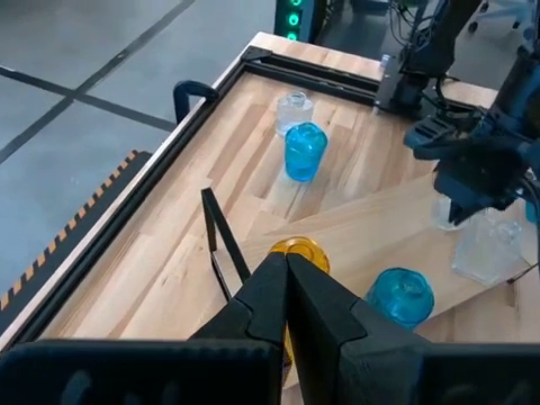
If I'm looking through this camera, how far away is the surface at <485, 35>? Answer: 292.1 centimetres.
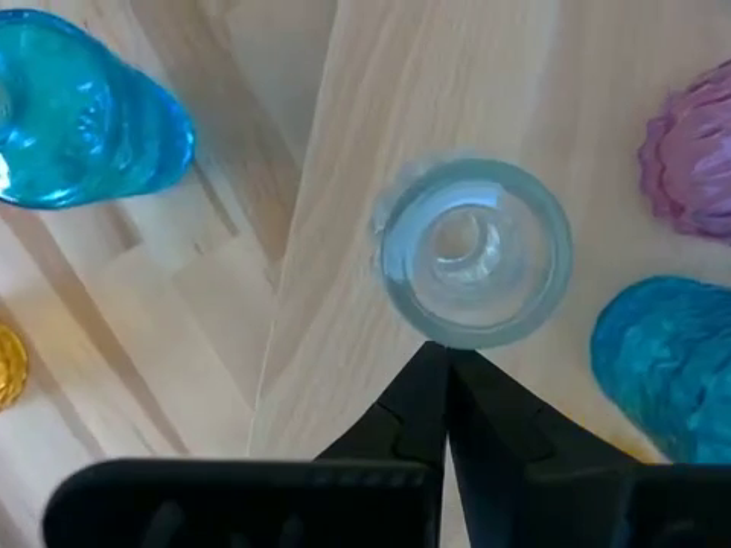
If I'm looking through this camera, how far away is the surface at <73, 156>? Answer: 18.1 centimetres.
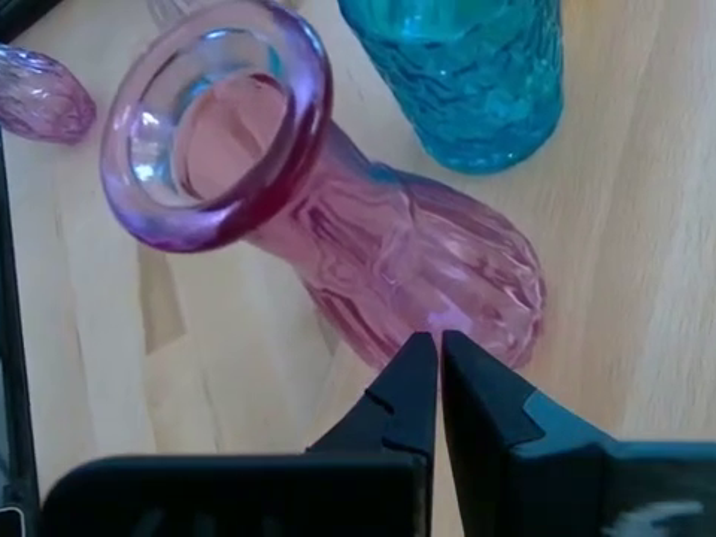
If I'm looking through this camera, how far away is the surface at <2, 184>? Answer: 41.6 centimetres.
